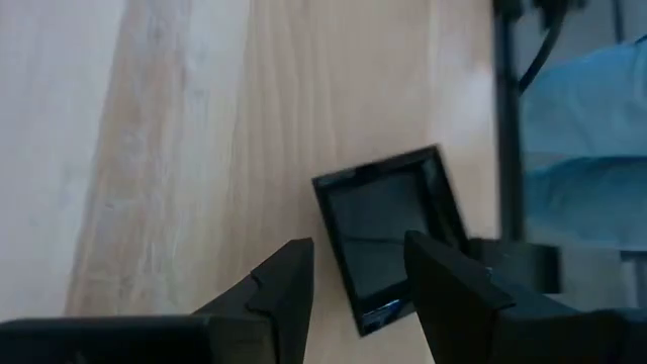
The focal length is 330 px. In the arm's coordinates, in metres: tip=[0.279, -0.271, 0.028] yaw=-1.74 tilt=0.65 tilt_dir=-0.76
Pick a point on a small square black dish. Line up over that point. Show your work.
Small square black dish: pixel (385, 197)
Where the gripper would land: (328, 243)
Error right in the image ≈ 0.028 m
Error up in the image ≈ 0.020 m
Image right, in the arm's axes = (cos(yaw), sin(yaw)) = (cos(-1.74), sin(-1.74)) = (-0.168, -0.986)
Image up, in the arm's axes = (-sin(yaw), cos(yaw)) = (0.986, -0.168)
Move = error right × image right + error up × image up = 0.028 × (-0.168, -0.986) + 0.020 × (0.986, -0.168) = (0.015, -0.031) m
Target = tip + move = (0.279, -0.271) + (0.015, -0.031) = (0.294, -0.302) m
Length of the move = √(0.015² + (-0.031)²) = 0.034 m
Lined up already (within 0.02 m)? 0.034 ≥ 0.02, so no
